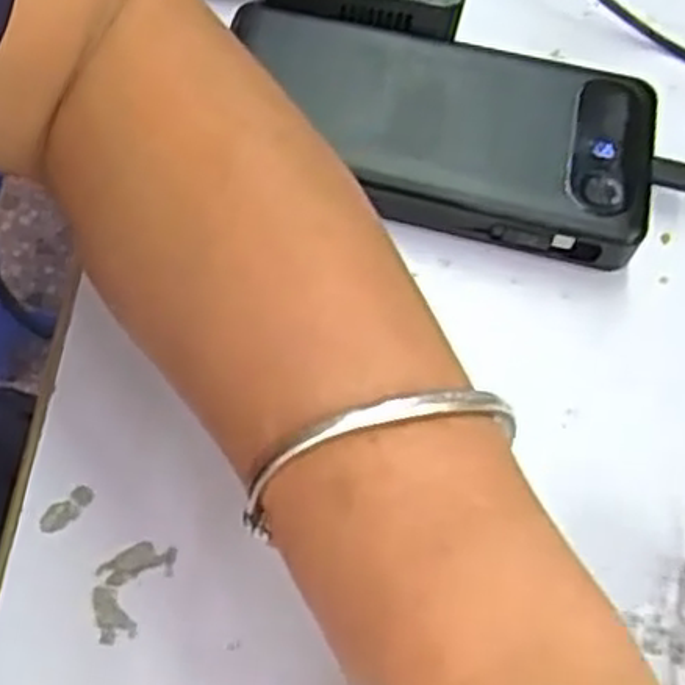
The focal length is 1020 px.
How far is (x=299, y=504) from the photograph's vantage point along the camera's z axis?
0.762 feet

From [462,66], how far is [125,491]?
7.63 inches

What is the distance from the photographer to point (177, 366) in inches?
10.21

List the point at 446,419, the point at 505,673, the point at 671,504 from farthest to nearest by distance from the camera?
the point at 671,504 > the point at 446,419 > the point at 505,673

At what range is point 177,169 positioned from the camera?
0.249 meters

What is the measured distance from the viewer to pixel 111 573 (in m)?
0.312

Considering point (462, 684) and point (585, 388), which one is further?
point (585, 388)

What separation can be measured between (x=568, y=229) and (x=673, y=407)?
0.213ft

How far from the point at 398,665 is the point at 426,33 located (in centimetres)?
24.5

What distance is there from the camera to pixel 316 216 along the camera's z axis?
24.8 cm

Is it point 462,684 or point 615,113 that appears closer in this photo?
point 462,684

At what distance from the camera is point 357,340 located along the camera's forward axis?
239 millimetres

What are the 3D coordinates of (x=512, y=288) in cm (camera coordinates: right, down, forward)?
(5.8, -2.0, 36.7)

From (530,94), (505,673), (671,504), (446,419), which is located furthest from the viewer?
(530,94)

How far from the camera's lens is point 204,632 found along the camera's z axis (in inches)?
12.10

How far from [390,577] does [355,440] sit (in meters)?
0.028

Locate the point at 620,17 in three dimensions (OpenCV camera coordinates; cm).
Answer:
(11.2, -13.3, 42.0)

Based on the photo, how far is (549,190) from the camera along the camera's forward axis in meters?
0.356

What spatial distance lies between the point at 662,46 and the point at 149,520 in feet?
0.897

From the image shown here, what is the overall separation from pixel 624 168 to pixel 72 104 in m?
0.199

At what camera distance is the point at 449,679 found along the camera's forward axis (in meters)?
0.213

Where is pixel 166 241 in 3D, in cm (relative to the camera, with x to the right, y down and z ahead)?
(-4.4, -2.5, 25.4)

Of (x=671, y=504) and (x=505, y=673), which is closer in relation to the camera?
(x=505, y=673)
